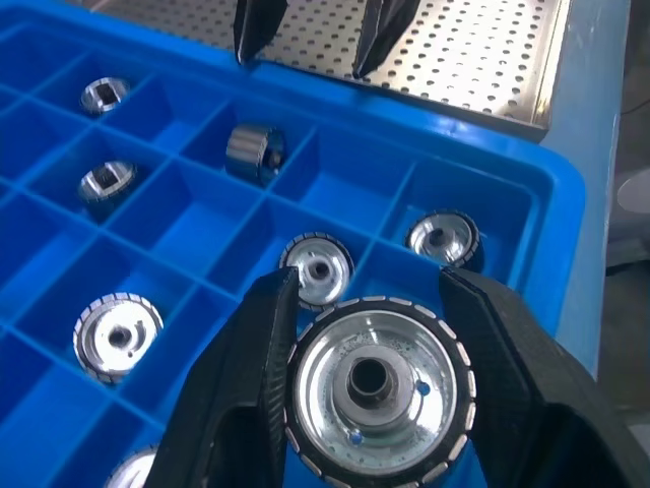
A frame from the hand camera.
Input: Figure out whether the spot at (236,68) or the spot at (565,87) is nearer the camera.
Output: The spot at (236,68).
Input: Which lies at a shorter distance from the camera: the spot at (240,159) or the spot at (343,364)?
Output: The spot at (343,364).
Input: How much distance separates the camera from the spot at (592,102)? Round it.
Output: 11 inches.
Input: Estimate the camera's range to the spot at (263,302). Round it.
Output: 3 inches.
Input: Say the depth of the spot at (175,110). Round it.
Output: 10 inches.
Input: How far apart are the spot at (175,110) and the spot at (263,302) in real space, point to point? Round it.
Output: 8 inches.
